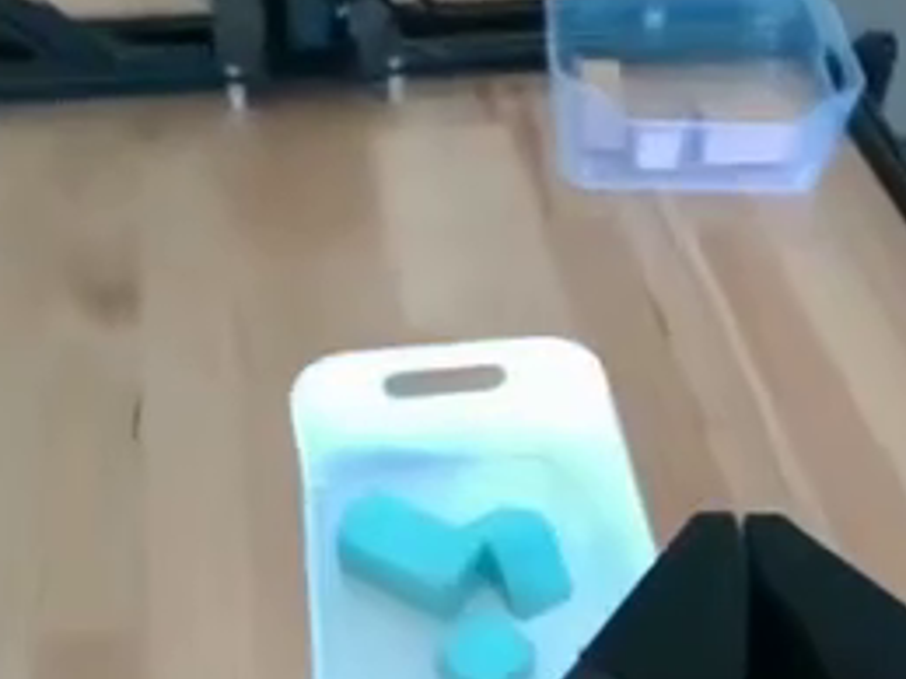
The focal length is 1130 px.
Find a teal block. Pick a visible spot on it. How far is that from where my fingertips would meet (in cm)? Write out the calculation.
Where the fingertips would meet: at (725, 597), depth ≈ 10.9 cm
Teal block: at (522, 561), depth ≈ 52.8 cm
Ahead = object depth − fingertip depth = 52.8 − 10.9 = 41.9 cm
Right of the fingertips ≈ -5.4 cm
Down from the fingertips ≈ 5.5 cm
Distance = √(ahead² + right² + down²) = √(41.9² + (-5.4)² + 5.5²) = 42.6 cm
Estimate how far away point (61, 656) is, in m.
0.495
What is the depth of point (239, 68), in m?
0.761
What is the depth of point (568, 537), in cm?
55.5
